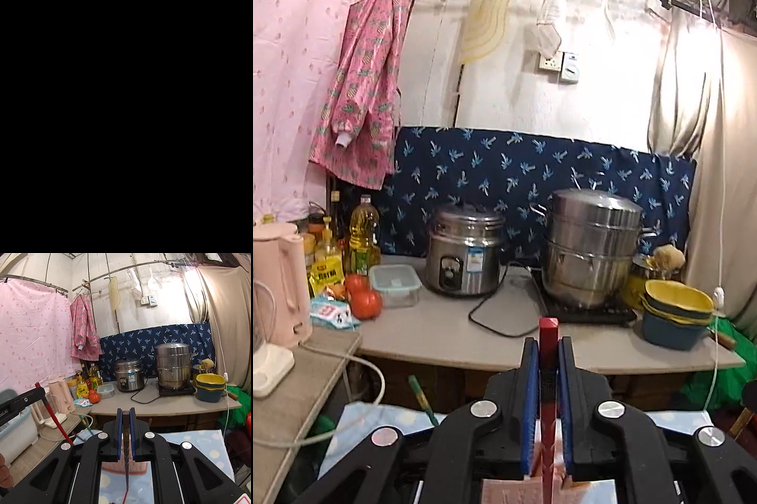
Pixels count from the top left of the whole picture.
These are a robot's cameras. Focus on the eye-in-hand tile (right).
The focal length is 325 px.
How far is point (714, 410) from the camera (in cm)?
97.2
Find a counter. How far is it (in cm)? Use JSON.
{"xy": [463, 331], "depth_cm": 79.5}
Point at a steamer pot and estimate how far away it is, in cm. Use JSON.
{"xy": [592, 246], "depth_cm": 86.9}
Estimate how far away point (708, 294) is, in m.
1.215
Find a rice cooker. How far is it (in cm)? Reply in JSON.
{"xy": [465, 257], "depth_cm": 91.4}
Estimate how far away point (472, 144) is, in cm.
108.5
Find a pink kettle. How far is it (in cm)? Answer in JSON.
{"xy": [278, 282], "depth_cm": 46.8}
